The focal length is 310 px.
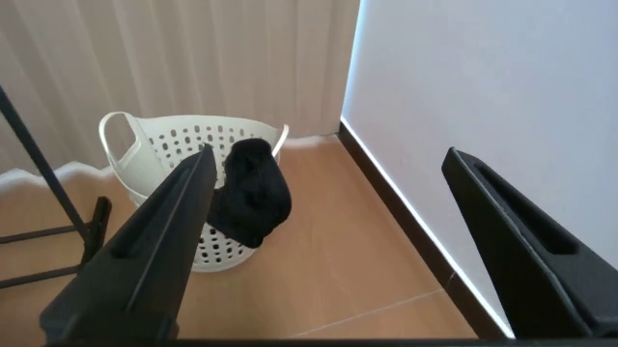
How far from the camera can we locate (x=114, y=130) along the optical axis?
3.718ft

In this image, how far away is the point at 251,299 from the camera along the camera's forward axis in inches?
33.60

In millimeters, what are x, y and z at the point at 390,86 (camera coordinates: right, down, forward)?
(270, -294, 1037)

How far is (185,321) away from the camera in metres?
0.795

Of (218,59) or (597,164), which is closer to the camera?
(597,164)

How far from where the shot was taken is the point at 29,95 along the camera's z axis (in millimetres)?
977

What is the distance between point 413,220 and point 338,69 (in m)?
0.652

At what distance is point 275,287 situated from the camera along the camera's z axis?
886mm

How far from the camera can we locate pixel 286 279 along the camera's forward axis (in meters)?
0.909

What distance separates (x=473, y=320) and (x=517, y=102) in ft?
1.873

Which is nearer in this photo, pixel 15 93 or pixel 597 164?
pixel 597 164

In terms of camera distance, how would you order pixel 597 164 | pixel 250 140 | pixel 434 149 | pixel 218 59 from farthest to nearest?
pixel 218 59 > pixel 434 149 > pixel 250 140 > pixel 597 164

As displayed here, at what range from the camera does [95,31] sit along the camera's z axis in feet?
3.032

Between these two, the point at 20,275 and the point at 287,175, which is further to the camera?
the point at 287,175

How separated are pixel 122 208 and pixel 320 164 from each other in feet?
2.487

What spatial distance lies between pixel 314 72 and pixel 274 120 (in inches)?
10.19

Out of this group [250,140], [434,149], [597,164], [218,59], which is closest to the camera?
[597,164]

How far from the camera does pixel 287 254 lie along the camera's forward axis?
3.177ft

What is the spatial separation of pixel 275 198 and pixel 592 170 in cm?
56.9

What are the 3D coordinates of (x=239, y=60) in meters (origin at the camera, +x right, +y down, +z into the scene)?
(-0.246, -0.408, 1.107)

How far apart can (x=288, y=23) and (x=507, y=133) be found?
775mm

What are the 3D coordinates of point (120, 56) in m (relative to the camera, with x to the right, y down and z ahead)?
(-0.594, -0.373, 0.969)

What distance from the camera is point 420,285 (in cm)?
92.0
